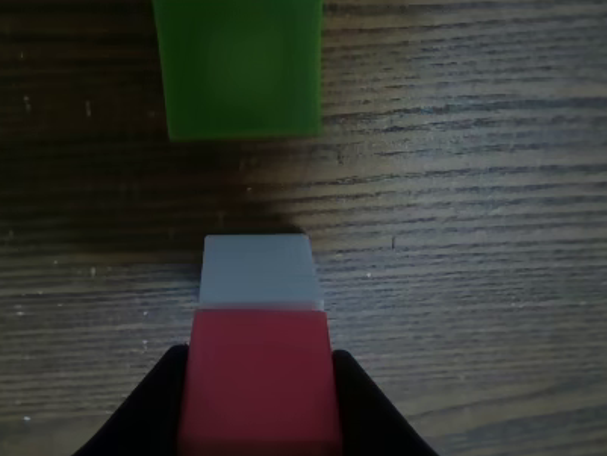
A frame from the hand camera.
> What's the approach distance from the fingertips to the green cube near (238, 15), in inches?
0.3 inches
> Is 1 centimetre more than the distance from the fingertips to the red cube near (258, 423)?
no
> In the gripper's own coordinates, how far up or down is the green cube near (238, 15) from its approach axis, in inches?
2.6 inches up
